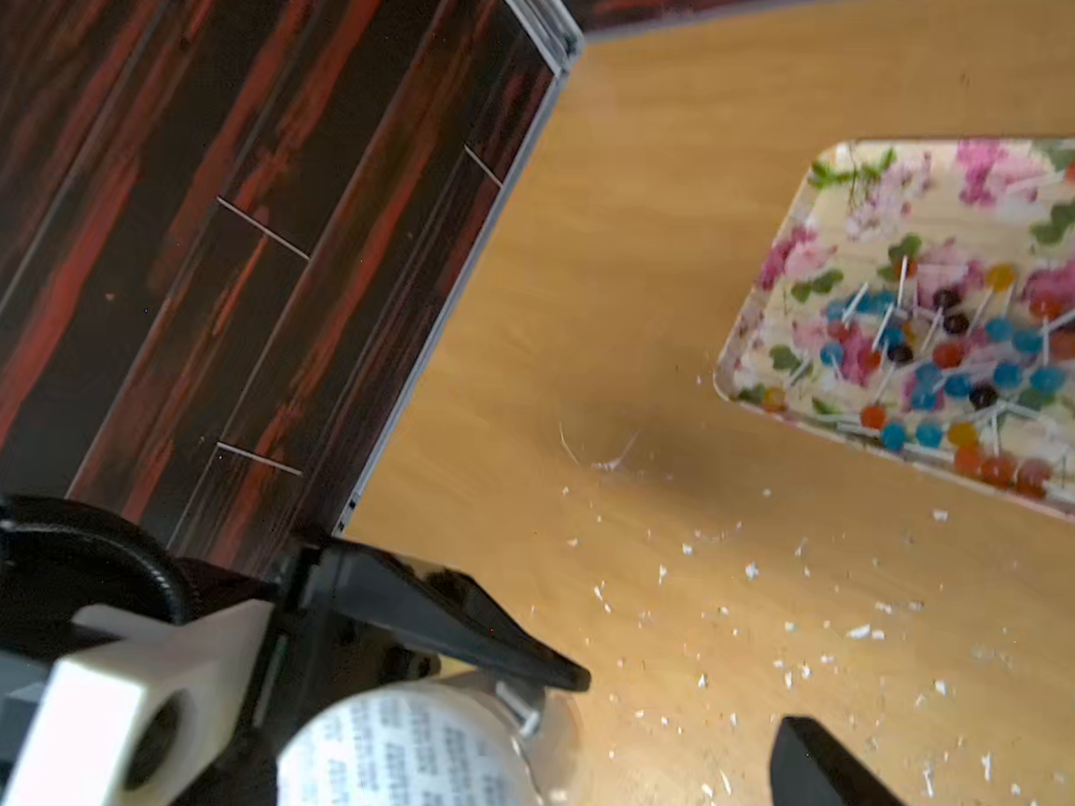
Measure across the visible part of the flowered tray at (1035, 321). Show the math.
Actual size: about 22.5 cm
Edge pixels: (1035, 140), (1035, 507)
Apparent size = 507 - 140 = 367 px
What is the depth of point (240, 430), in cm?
70.4
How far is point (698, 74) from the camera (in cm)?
61.4
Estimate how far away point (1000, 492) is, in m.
0.34
